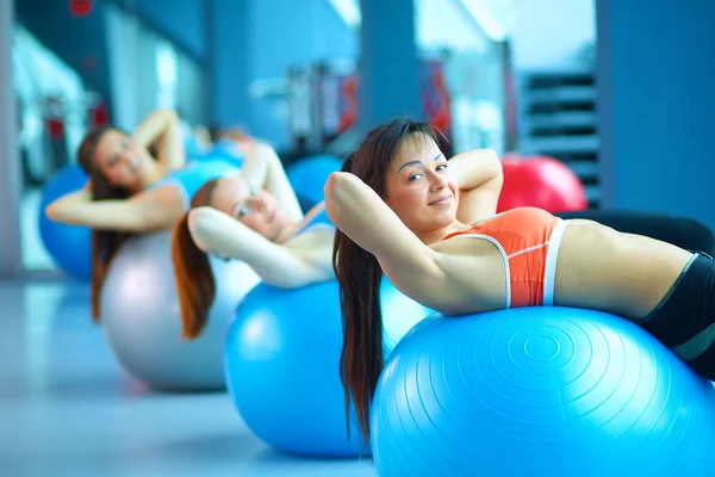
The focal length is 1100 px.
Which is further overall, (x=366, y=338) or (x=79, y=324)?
(x=79, y=324)

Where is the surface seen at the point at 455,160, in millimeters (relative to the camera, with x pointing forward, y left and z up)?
(2896, -260, 206)

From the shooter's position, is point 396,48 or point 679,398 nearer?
point 679,398

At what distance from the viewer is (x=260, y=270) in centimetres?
331

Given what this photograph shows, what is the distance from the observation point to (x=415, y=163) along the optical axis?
2443 millimetres

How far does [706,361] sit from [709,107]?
214cm

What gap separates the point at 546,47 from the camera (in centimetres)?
816

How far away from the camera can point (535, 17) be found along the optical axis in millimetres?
7793

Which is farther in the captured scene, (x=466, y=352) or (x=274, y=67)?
(x=274, y=67)

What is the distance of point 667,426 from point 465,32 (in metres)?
7.91

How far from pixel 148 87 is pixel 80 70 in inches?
34.2

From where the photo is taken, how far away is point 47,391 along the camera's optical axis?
4660 mm

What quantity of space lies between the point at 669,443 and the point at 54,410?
2.83 metres

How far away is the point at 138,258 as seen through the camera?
4.44m

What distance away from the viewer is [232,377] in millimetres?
3416

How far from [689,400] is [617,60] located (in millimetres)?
2359

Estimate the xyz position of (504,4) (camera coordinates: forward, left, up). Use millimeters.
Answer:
(8586, -1154, 1835)

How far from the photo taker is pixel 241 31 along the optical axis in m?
11.7

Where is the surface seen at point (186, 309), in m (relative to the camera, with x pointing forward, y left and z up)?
(3.77, 0.59, -0.24)

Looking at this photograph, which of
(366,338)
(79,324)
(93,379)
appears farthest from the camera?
(79,324)

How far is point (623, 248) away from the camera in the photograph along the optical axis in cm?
226

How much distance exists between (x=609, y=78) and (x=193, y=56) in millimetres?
7911

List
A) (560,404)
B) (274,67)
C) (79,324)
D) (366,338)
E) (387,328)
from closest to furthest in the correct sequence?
(560,404) → (366,338) → (387,328) → (79,324) → (274,67)
